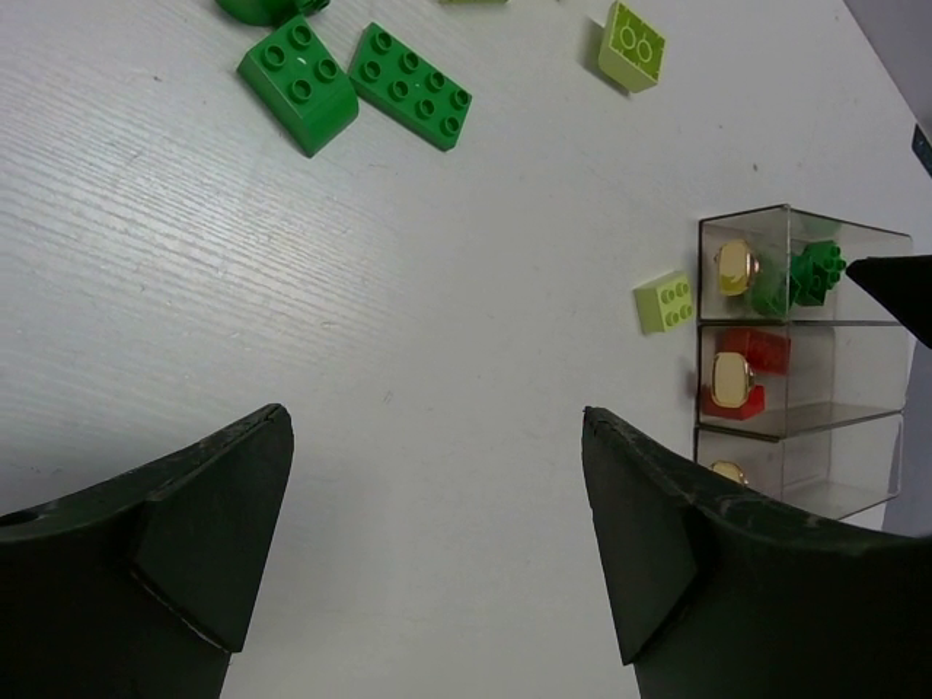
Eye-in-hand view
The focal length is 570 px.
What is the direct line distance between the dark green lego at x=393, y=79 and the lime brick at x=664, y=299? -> 22.1 centimeters or so.
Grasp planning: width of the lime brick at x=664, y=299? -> My estimate is 3.9 centimeters.
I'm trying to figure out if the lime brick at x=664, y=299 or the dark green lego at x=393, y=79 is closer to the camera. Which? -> That would be the dark green lego.
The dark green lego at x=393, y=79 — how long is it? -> Maybe 6.3 centimeters.
